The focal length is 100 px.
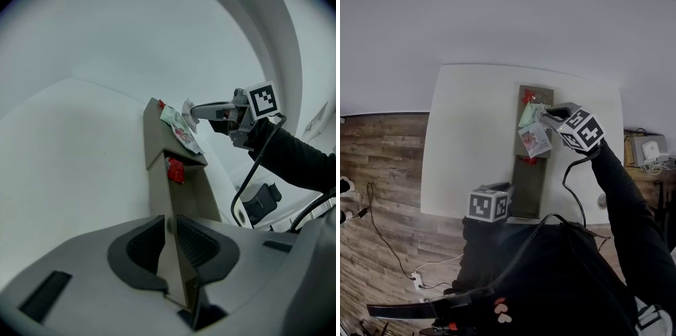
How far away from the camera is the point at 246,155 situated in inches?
37.86

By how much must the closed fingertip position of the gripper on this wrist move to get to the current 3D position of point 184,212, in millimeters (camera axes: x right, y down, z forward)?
(20, 33, 72)

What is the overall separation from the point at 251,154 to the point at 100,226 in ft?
1.120

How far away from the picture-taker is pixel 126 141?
20.5 cm

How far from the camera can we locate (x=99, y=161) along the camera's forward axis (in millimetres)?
146

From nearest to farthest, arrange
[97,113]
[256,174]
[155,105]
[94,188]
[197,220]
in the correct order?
[197,220] < [94,188] < [97,113] < [155,105] < [256,174]

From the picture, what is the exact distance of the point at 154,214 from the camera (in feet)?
0.474

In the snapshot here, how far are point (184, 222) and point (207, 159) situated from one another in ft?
1.276

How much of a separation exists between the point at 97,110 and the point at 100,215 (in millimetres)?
245

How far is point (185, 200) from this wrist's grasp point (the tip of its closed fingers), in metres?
0.092

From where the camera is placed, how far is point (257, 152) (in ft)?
0.637

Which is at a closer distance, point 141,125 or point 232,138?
point 232,138

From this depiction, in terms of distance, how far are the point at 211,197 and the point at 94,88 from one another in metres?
0.491

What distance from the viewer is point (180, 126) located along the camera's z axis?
0.739 feet

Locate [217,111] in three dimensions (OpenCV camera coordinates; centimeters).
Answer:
(10.6, -12.3, 18.5)

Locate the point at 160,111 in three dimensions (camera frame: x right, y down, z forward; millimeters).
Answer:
(-20, -146, 234)

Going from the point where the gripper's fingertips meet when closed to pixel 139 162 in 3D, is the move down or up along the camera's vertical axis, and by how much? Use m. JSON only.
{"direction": "up", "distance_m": 0.065}

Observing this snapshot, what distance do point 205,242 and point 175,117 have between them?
0.261 m

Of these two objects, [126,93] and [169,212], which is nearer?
[169,212]

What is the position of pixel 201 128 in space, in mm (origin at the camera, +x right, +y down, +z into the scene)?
(206, -245, 577)

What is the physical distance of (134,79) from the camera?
0.304 m

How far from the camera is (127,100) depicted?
32.0 centimetres

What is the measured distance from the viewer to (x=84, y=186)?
11.1cm

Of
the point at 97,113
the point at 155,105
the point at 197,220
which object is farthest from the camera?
the point at 155,105

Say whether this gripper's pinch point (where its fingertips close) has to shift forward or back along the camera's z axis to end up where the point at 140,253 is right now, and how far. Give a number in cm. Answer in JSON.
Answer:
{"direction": "back", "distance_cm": 5.1}

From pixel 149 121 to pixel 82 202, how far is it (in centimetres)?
22.7
